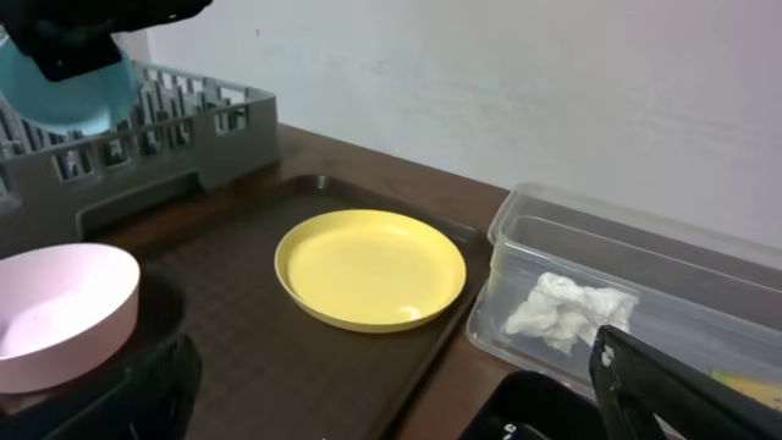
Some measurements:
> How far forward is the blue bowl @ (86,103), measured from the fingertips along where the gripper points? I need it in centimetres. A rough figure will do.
Looks like 31 centimetres.
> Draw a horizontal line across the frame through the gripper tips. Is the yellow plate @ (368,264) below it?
No.
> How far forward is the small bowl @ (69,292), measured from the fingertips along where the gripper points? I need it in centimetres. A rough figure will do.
Looks like 19 centimetres.
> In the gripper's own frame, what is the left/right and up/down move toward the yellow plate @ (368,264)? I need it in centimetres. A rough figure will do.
In the end effector's frame, pointing the fingers straight at the yellow plate @ (368,264) calls for a shift of 2 centimetres to the left and 14 centimetres down.
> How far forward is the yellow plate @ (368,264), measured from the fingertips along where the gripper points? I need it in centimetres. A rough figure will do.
Looks like 28 centimetres.
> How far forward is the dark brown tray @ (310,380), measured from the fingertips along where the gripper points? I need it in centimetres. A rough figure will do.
Looks like 14 centimetres.
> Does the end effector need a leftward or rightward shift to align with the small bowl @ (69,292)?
Left, judging by the image.
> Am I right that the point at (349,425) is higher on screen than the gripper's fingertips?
No.
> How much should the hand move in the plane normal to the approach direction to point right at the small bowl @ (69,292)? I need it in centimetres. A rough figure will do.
The sideways and vertical offset from the gripper's axis to the small bowl @ (69,292) is 26 centimetres to the left and 12 centimetres down.
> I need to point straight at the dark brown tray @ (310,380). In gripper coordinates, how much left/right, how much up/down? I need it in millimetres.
It's 56 millimetres to the left and 154 millimetres down.
